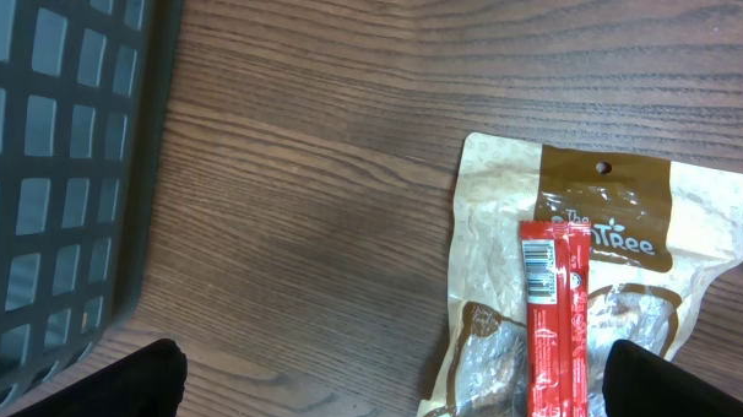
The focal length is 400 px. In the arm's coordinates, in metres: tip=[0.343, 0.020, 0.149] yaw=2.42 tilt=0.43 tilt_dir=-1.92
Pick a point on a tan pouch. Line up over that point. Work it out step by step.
Tan pouch: at (665, 207)
Going straight down, the gripper lands at: (427, 261)
Offset right in the image ≈ 0.127 m
Offset up in the image ≈ 0.036 m
Image right, in the arm's axes = (cos(yaw), sin(yaw)) = (cos(2.42), sin(2.42)) = (-0.751, 0.661)
Image up, in the arm's axes = (-sin(yaw), cos(yaw)) = (-0.661, -0.751)
Move = offset right × image right + offset up × image up = 0.127 × (-0.751, 0.661) + 0.036 × (-0.661, -0.751) = (-0.119, 0.057) m
Goal = tip + move = (0.343, 0.020) + (-0.119, 0.057) = (0.224, 0.077) m
Distance to move = √((-0.119)² + 0.057²) = 0.132 m
Lined up before the move (within 0.02 m)? 0.132 ≥ 0.02, so no
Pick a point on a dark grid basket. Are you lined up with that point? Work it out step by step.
Dark grid basket: at (82, 49)
Going straight down, the gripper lands at: (427, 261)
Offset right in the image ≈ -0.157 m
Offset up in the image ≈ 0.109 m
Image right, in the arm's axes = (cos(yaw), sin(yaw)) = (cos(2.42), sin(2.42)) = (-0.751, 0.661)
Image up, in the arm's axes = (-sin(yaw), cos(yaw)) = (-0.661, -0.751)
Move = offset right × image right + offset up × image up = -0.157 × (-0.751, 0.661) + 0.109 × (-0.661, -0.751) = (0.046, -0.186) m
Goal = tip + move = (0.343, 0.020) + (0.046, -0.186) = (0.389, -0.166) m
Distance to move = √(0.046² + (-0.186)²) = 0.192 m
Lined up (within 0.02 m)? 0.192 ≥ 0.02, so no
